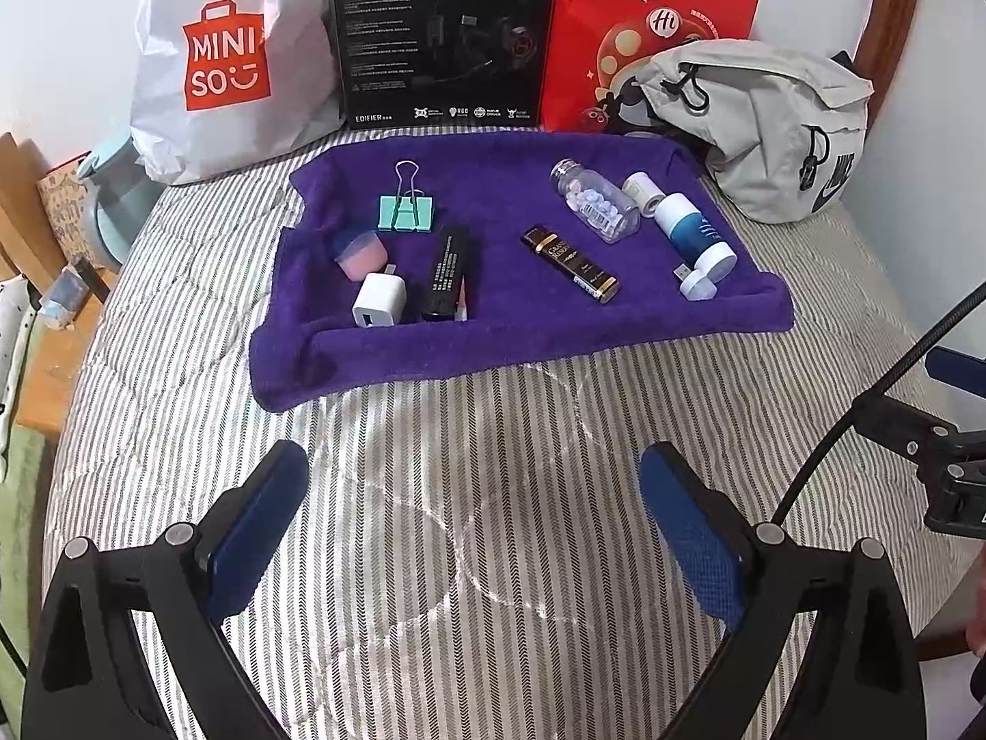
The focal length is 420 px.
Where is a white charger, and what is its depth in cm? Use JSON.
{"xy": [380, 300], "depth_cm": 24.9}
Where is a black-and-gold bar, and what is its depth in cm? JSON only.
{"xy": [570, 263], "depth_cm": 29.2}
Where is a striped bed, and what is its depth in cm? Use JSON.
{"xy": [467, 536], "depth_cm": 20.0}
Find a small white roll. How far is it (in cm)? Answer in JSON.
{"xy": [641, 191], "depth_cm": 32.7}
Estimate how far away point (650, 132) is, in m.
0.414
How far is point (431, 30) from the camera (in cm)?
33.0
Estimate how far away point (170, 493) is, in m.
0.198
